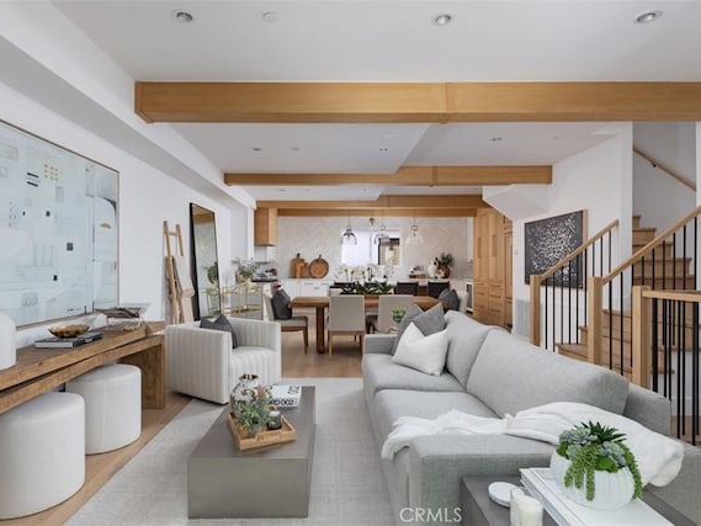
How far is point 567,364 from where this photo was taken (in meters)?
1.99

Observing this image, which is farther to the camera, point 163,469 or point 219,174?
point 219,174

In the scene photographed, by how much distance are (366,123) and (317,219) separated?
7075mm

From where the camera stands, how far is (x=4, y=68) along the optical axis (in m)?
2.12

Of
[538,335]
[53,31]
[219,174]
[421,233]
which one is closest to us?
[53,31]

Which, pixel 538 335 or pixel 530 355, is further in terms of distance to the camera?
pixel 538 335

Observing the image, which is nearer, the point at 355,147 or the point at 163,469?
the point at 163,469

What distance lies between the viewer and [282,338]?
273 inches

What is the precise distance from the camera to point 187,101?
3.06 metres

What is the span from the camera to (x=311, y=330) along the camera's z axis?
805 cm

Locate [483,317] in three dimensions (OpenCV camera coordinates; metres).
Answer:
(2.87, 1.17, 9.16)

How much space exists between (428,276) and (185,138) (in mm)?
7365

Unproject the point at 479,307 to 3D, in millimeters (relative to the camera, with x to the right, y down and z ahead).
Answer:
(2842, 978, 9326)

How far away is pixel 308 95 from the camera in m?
3.10

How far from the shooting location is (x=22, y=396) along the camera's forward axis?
1.93m

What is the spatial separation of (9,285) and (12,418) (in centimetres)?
75

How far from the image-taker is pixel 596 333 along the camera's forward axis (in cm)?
358

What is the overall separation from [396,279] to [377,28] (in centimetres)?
831

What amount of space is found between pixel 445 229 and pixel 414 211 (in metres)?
1.38

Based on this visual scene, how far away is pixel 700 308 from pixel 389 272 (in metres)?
6.76

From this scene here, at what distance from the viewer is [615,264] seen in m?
4.82

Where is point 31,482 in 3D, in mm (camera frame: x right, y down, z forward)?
(-1547, 1063, 1996)

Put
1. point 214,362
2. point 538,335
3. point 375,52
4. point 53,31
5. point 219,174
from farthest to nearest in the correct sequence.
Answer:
point 219,174, point 538,335, point 214,362, point 375,52, point 53,31
